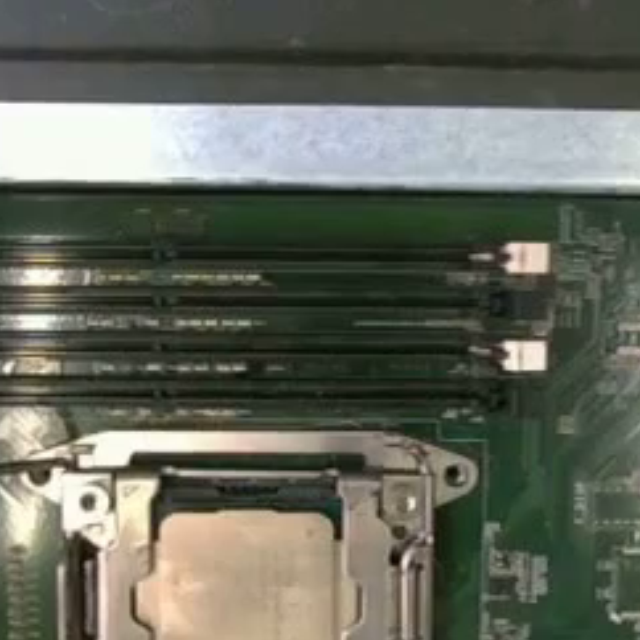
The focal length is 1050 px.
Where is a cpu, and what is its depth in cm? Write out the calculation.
Position in the image: (244, 606)
Endpoints: (136, 605), (337, 605)
Size in the image = 337 - 136 = 201 px
Actual size: about 4.5 cm
Distance from the camera = focal length * actual size / size in the image = 1050 * 4.5 / 201 = 23.5 cm
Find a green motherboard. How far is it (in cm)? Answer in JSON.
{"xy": [628, 569], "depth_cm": 24.6}
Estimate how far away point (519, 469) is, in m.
0.243
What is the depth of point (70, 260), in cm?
23.5
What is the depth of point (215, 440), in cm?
23.8
